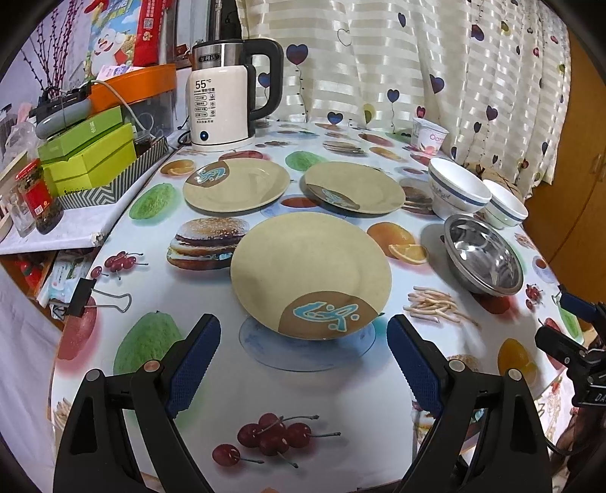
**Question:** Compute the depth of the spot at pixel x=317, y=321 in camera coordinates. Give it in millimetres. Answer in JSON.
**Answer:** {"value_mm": 178}

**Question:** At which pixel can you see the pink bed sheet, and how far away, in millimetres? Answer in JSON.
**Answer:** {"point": null, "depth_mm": null}

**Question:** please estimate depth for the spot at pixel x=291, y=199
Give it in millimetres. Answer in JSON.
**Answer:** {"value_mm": 305}

